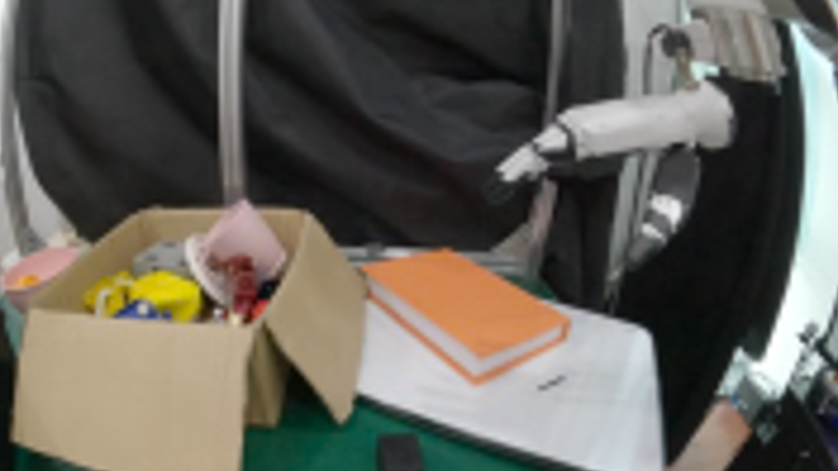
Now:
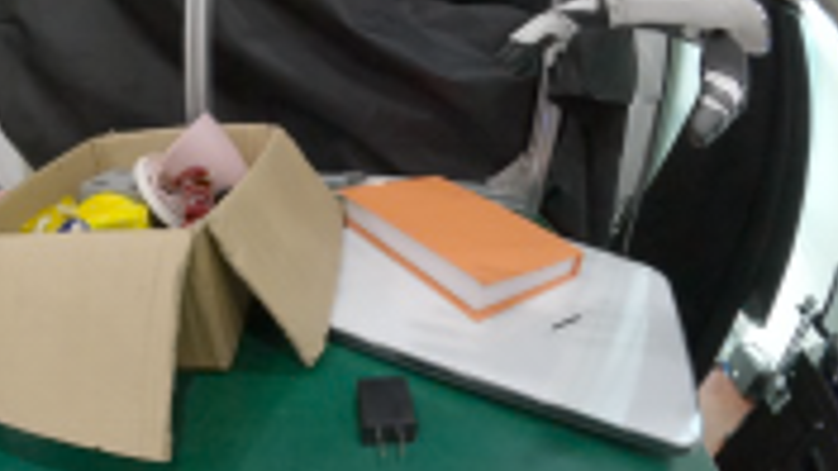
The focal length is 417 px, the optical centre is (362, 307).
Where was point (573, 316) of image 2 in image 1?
[557, 378]
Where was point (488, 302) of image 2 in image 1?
[484, 369]
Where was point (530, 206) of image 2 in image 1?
[531, 271]
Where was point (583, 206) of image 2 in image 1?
[578, 271]
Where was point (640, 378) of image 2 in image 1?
[612, 429]
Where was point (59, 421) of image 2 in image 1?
[147, 469]
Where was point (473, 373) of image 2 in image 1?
[471, 430]
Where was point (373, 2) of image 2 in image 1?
[388, 85]
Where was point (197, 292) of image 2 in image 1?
[255, 372]
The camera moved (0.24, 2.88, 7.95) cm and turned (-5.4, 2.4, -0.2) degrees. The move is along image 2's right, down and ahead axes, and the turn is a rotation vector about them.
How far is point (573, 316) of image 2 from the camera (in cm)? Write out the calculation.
Match in image 1: (557, 378)
Lens distortion: too large to triangulate
Estimated depth ~ 34.7 cm
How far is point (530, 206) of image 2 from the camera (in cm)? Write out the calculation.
Match in image 1: (531, 271)
Lens distortion: too large to triangulate
Estimated depth ~ 57.1 cm
